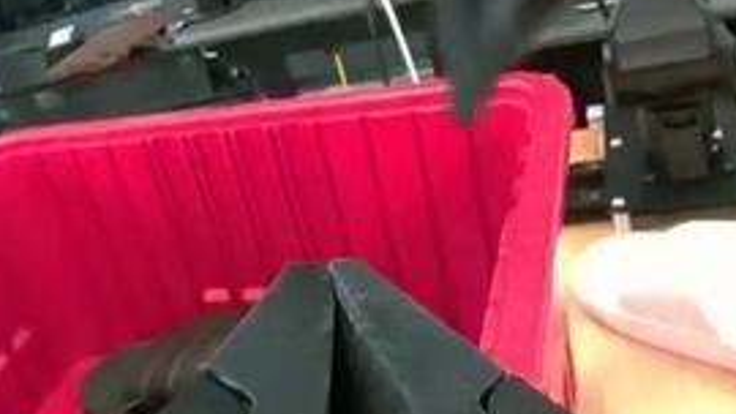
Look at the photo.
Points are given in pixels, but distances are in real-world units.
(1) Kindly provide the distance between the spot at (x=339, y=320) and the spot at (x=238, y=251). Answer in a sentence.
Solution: The 3D distance between the spot at (x=339, y=320) and the spot at (x=238, y=251) comes to 55.9 cm.
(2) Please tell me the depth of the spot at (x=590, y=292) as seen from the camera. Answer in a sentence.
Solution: The spot at (x=590, y=292) is at a depth of 65.5 cm.
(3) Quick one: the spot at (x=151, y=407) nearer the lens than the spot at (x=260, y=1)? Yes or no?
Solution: yes
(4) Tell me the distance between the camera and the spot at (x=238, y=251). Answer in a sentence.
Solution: From the lens, the spot at (x=238, y=251) is about 63.9 cm away.
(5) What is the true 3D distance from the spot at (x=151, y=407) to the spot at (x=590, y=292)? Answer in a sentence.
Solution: The spot at (x=151, y=407) and the spot at (x=590, y=292) are 31.6 cm apart.
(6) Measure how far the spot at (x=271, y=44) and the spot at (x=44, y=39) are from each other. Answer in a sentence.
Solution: The spot at (x=44, y=39) lies at a distance from the spot at (x=271, y=44) of about 164.6 cm.
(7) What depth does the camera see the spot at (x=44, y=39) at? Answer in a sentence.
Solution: Relative to the camera, the spot at (x=44, y=39) sits at a depth of 252.0 cm.
